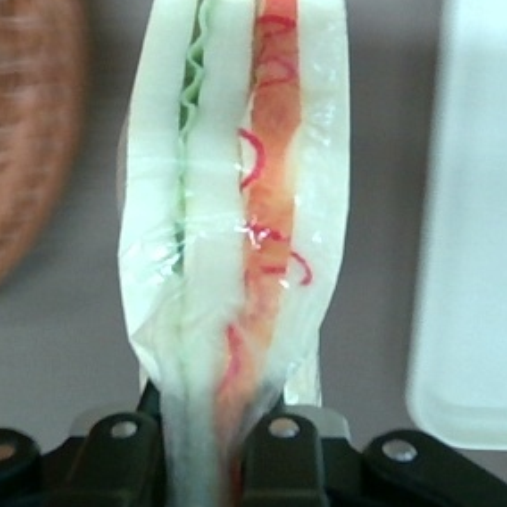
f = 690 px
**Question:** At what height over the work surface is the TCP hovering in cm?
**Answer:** 17.1

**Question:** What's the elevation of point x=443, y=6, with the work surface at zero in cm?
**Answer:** 0.0

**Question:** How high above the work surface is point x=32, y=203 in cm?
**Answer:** 5.7

